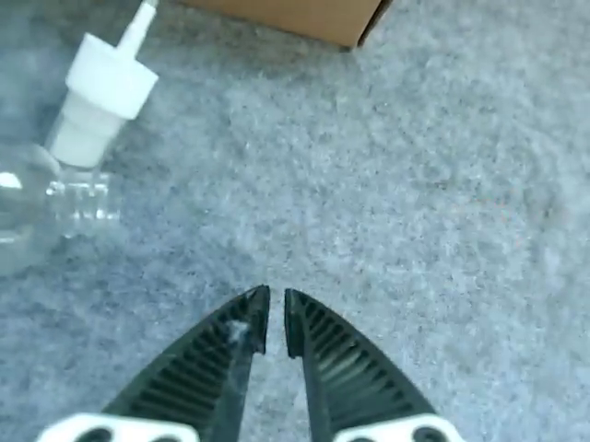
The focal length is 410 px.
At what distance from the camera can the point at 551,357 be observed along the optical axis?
0.533ft

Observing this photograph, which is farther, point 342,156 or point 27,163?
point 342,156

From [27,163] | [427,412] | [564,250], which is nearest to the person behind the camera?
[427,412]

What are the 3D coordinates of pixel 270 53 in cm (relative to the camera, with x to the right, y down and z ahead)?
(-1.4, -6.6, 16.3)

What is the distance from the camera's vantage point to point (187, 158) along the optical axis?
146 millimetres

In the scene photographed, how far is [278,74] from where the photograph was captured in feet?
0.531

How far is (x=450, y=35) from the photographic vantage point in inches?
7.41

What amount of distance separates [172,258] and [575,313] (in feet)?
0.523

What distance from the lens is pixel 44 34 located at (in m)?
0.145

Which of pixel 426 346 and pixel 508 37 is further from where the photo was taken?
pixel 508 37

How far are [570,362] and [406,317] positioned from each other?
72 millimetres

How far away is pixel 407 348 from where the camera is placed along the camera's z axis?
15.0cm

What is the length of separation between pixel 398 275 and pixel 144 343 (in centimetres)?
9.1

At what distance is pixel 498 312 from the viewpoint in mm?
161

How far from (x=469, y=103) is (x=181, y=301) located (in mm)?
143

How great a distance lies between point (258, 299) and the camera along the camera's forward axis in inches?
4.55

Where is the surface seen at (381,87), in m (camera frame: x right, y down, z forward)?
(0.031, -0.056, 0.172)

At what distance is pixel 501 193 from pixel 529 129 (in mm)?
36

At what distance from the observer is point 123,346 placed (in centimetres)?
12.8

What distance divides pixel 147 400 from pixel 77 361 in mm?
56

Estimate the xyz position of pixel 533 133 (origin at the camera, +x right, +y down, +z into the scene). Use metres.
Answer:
(0.101, -0.039, 0.186)

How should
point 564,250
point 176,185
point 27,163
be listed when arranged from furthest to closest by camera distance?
1. point 564,250
2. point 176,185
3. point 27,163

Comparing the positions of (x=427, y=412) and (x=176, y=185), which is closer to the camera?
(x=427, y=412)
